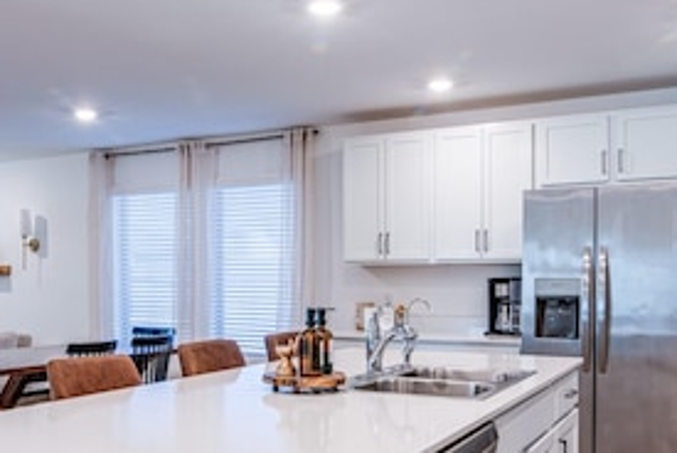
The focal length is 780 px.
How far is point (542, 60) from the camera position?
15.2 ft

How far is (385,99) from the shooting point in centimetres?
561

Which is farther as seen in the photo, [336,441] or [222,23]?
[222,23]

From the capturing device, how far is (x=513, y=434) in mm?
2546

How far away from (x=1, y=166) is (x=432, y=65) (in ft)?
18.4

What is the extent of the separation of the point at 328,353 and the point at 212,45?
7.01ft

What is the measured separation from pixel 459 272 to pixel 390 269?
1.88 feet

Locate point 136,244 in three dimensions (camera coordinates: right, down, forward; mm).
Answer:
(-1957, 183, 7394)

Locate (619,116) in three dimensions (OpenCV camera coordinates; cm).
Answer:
(173, -67, 496)

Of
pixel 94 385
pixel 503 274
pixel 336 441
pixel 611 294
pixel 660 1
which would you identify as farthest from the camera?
pixel 503 274

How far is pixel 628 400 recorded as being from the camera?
452 cm

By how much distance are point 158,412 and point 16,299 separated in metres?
6.59

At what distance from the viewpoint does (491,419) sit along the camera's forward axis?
2.24m

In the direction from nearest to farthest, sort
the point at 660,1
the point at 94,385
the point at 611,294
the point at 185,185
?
the point at 94,385 < the point at 660,1 < the point at 611,294 < the point at 185,185

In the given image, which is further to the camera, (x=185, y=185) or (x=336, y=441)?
(x=185, y=185)

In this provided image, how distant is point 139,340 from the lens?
5983 mm

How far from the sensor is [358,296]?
246 inches

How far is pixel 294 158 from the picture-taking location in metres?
6.47

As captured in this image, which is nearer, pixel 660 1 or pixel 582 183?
pixel 660 1

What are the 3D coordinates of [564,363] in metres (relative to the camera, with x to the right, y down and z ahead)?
(1.01, 0.62, 3.54)

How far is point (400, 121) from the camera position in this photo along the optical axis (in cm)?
613

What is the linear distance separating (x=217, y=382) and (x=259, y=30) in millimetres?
1926

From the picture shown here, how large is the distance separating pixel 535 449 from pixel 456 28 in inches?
85.4
